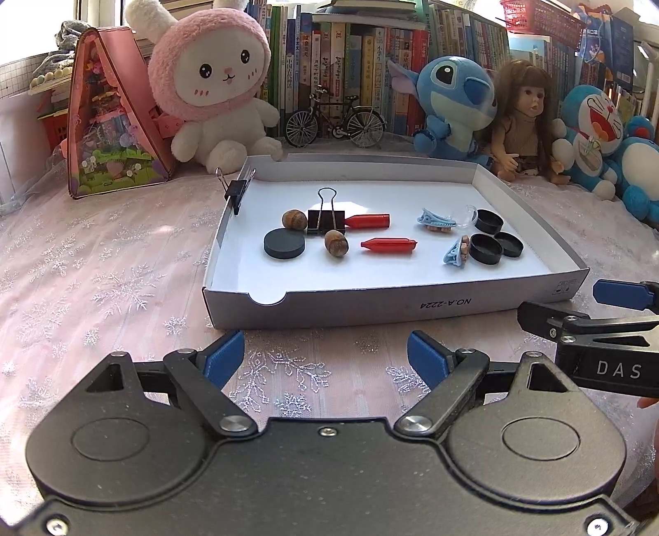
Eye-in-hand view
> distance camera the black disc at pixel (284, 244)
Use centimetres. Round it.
24 centimetres.
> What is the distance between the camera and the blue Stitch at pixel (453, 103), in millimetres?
394 millimetres.
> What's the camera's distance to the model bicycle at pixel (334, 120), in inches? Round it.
20 inches.
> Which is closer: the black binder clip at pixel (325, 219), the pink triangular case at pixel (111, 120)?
The black binder clip.
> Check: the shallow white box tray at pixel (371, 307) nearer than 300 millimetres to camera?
Yep.
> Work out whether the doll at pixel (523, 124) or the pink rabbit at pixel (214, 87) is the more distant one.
The doll.
